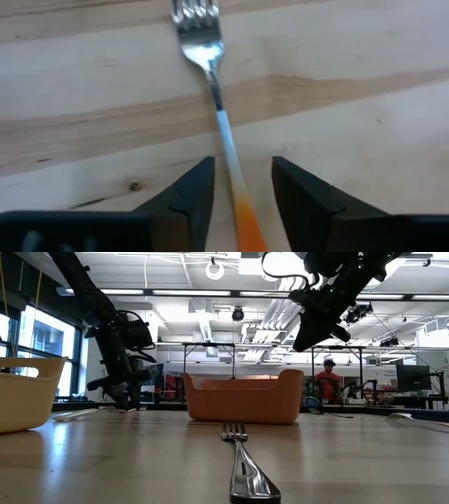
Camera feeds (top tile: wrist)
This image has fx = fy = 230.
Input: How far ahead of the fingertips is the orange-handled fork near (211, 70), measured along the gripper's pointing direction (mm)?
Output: About 19 mm.
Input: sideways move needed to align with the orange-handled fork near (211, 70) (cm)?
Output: 2 cm left.
